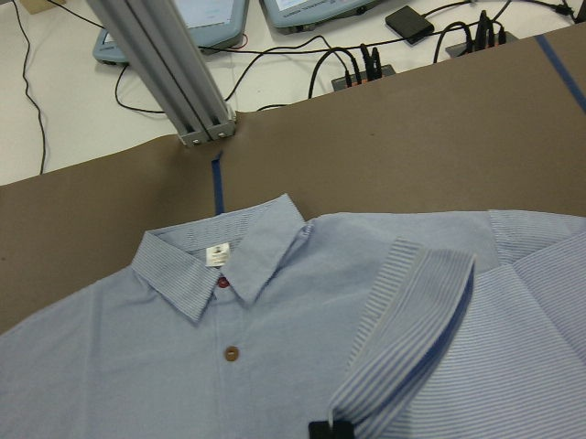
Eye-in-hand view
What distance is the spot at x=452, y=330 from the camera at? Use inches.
Estimated at 7 in.
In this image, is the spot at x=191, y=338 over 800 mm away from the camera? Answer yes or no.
No
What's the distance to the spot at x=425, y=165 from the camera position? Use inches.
Its depth is about 17 in.
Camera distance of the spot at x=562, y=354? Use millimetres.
Looks like 332 mm.
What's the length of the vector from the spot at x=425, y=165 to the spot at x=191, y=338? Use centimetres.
~29 cm
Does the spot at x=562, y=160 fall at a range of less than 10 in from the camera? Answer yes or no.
No
